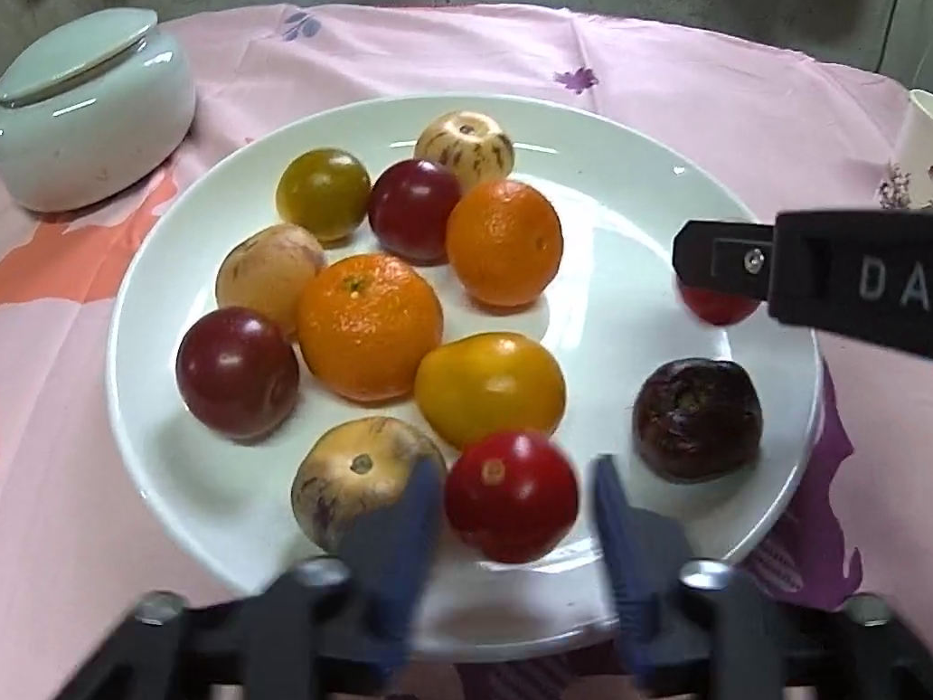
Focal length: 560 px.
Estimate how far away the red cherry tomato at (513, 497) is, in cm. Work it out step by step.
True size ≈ 3.0 cm
Opposite edges: (467, 448), (557, 543)
Size in pixels = √((557 − 467)² + (543 − 448)²) = 131 px
Depth = focal length × true size / size in pixels = 560 × 3.0 / 131 = 12.8 cm
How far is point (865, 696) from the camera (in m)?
0.046
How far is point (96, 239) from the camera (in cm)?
22.1
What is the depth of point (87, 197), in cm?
22.9
